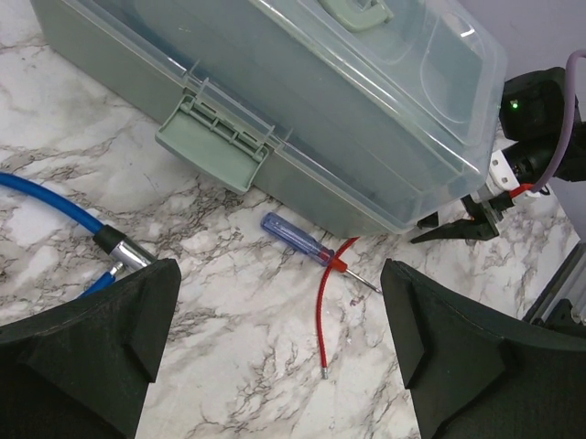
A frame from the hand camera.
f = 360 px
forward distance from the fingertips along the gripper's pointing direction to the blue-handled screwdriver ... 18.5cm
the blue-handled screwdriver L-R distance from jaws ... 1.2cm to the left
